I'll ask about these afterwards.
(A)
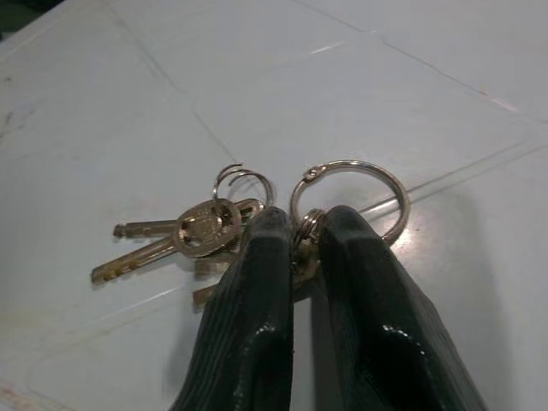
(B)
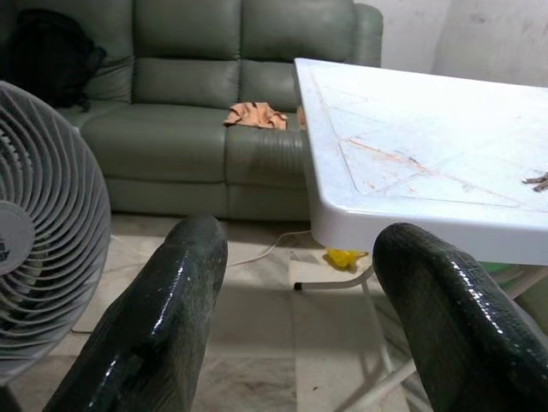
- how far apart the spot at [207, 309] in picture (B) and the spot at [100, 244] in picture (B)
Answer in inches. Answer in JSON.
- {"answer_in": 13.1}
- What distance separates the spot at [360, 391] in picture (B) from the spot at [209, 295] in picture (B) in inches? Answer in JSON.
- {"answer_in": 38.8}
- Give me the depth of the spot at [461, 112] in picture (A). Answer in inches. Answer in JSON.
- {"answer_in": 5.7}
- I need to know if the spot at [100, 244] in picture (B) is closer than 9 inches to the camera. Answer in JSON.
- {"answer": false}
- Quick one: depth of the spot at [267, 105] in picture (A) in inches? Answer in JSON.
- {"answer_in": 6.6}
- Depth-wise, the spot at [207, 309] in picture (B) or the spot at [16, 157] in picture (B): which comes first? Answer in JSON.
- {"answer": "spot at [207, 309] in picture (B)"}
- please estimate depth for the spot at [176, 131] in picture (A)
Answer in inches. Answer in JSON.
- {"answer_in": 6.6}
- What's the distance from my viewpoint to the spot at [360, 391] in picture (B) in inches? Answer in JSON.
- {"answer_in": 36.0}
